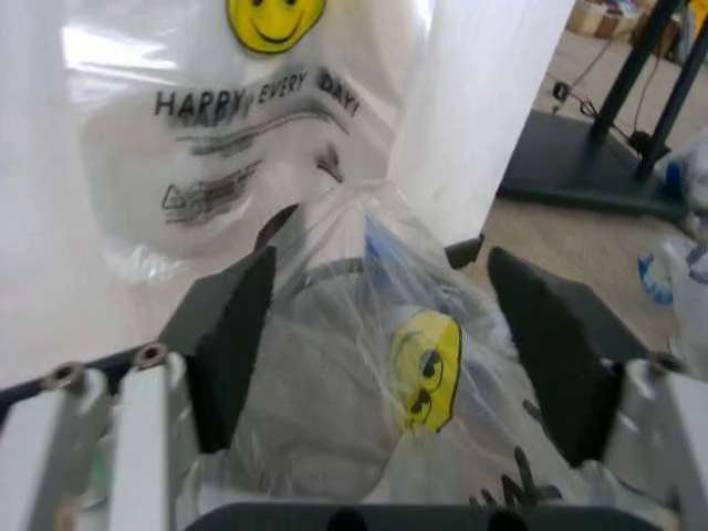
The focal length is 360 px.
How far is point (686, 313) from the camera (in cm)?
74.7
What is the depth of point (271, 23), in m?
0.302
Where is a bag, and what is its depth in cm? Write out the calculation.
Position in the image: (225, 111)
Endpoints: (80, 139), (392, 139)
Apparent size = 392 - 80 = 312 px
Actual size ≈ 25.2 cm
Distance from the camera = focal length × actual size / apparent size = 360 × 25.2 / 312 = 29.1 cm
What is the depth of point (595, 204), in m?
1.042
